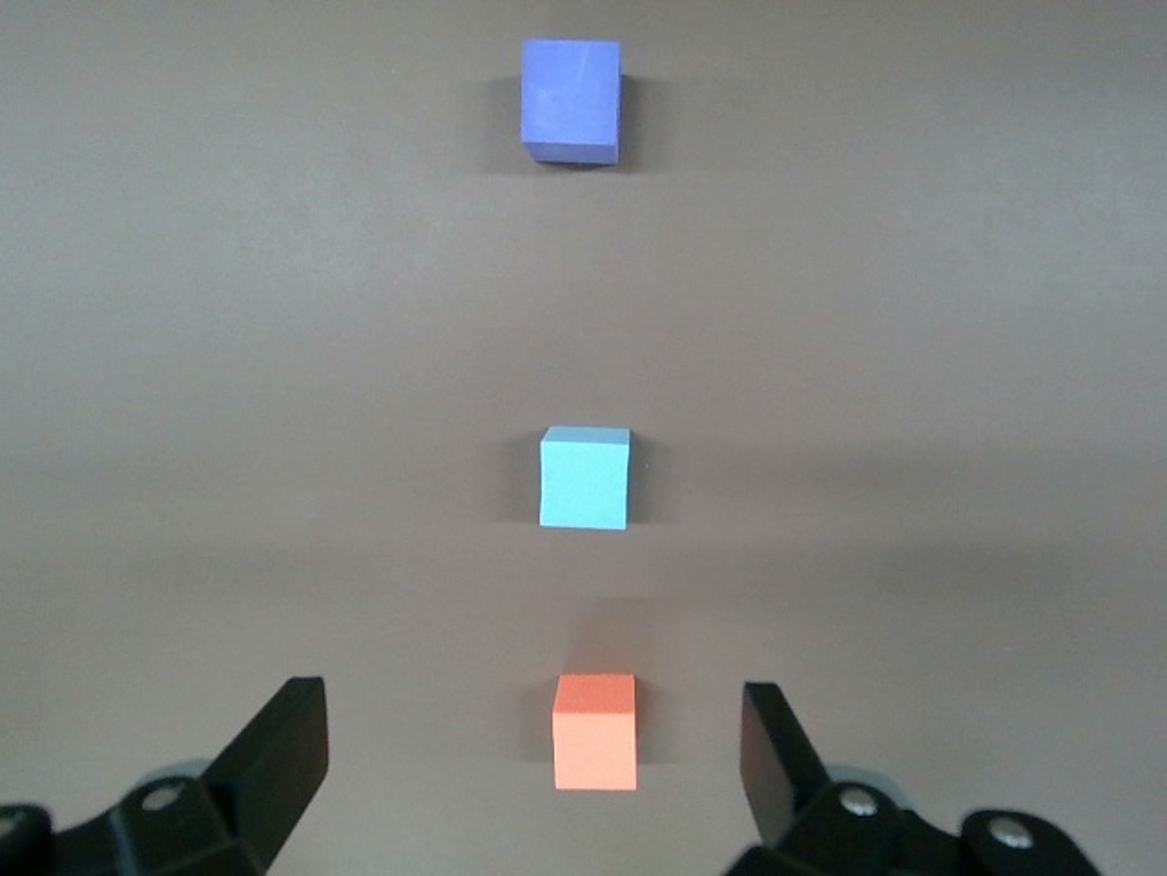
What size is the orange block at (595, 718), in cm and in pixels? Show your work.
True size ≈ 8.4 cm
Opposite edges: (595, 674), (595, 791)
Apparent size = 791 − 674 = 117 px
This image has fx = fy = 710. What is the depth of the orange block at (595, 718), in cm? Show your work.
Distance = focal length × true size / apparent size = 710 × 8.4 / 117 = 51.0 cm
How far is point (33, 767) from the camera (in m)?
0.614
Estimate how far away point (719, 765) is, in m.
0.579
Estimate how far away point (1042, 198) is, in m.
0.485
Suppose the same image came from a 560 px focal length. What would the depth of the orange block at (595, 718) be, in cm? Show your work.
Distance = focal length × true size / apparent size = 560 × 8.4 / 117 = 40.2 cm
